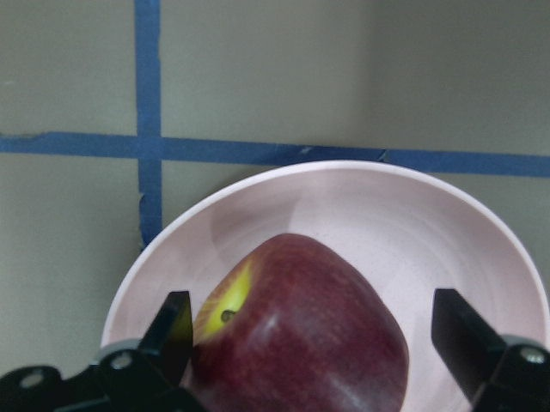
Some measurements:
What's the distance from my viewpoint to the surface at (76, 150)? Use a full sentence. Answer: The surface at (76, 150) lies at roughly 170 mm from the camera.
The surface at (279, 363) is how far from the camera? Use a full sentence. Answer: In this image, the depth of the surface at (279, 363) is roughly 118 mm.
From where this photo was taken, how far away is the surface at (259, 131)? Use a full sentence. Answer: The camera is separated from the surface at (259, 131) by 172 mm.
delta depth the surface at (534, 195) vs the surface at (235, 35)? Use a full sentence. Answer: Relative to the camera, the surface at (534, 195) is deeper than the surface at (235, 35) by 27 mm.
